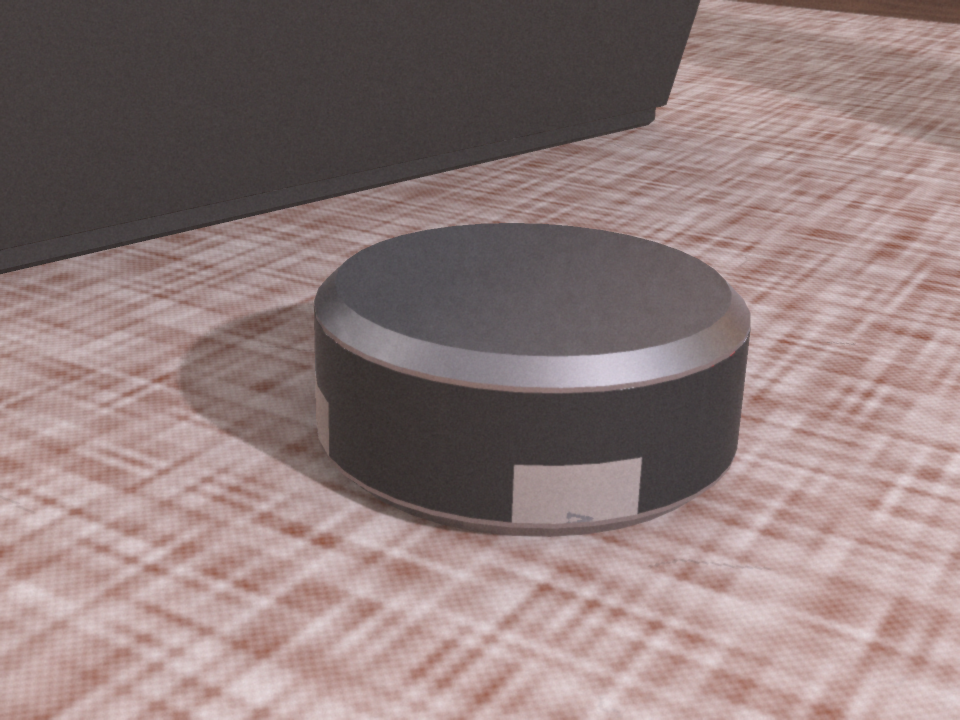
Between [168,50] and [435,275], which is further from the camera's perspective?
[168,50]

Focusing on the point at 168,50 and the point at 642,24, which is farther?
the point at 642,24

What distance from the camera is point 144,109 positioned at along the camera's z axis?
1.202 feet

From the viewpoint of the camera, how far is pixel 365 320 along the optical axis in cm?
24.3

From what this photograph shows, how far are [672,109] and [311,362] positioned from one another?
0.31 metres

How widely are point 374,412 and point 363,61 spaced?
0.20m

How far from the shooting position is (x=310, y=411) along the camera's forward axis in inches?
11.38

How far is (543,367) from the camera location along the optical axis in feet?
0.75

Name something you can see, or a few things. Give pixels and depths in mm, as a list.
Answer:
- can (529,376): 228 mm

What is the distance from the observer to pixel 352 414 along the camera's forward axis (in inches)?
9.70

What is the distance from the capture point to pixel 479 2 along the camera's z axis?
437 mm

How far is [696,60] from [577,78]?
212 mm

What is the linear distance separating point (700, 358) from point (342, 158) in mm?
220

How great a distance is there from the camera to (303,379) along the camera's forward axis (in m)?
0.30

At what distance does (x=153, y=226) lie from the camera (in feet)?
1.29

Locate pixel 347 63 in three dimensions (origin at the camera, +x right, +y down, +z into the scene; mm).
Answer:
(-40, -90, 410)

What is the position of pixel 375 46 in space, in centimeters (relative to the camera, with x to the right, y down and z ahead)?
(-3.2, -9.6, 41.5)

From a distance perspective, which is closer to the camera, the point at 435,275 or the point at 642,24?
the point at 435,275
